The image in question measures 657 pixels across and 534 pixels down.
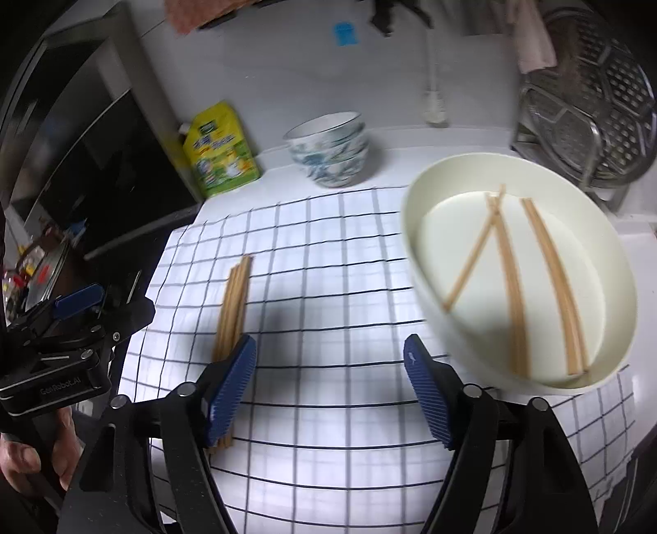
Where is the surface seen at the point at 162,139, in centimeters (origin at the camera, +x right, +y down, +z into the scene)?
(-30.3, -25.6, 33.0)

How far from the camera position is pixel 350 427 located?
19.5 cm

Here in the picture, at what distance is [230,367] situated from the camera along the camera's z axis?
0.289 ft

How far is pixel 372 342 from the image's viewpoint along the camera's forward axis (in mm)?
238

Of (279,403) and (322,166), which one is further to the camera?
(322,166)

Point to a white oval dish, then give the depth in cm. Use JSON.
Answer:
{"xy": [451, 177], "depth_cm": 26.9}

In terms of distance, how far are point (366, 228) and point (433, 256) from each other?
0.105 m

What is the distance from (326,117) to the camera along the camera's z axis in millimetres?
360

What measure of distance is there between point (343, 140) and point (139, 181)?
0.419 m

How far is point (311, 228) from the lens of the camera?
13.32 inches

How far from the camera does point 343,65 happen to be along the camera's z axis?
1.023ft

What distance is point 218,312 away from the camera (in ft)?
0.970

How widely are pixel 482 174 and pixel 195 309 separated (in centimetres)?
42.5

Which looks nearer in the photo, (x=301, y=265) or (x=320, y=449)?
(x=320, y=449)

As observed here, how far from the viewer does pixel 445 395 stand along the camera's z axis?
0.072m

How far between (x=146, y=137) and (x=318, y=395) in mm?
491

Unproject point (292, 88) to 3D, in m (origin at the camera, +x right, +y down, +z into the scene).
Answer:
(-0.065, -0.335, 0.347)

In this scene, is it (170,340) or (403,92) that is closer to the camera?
(170,340)
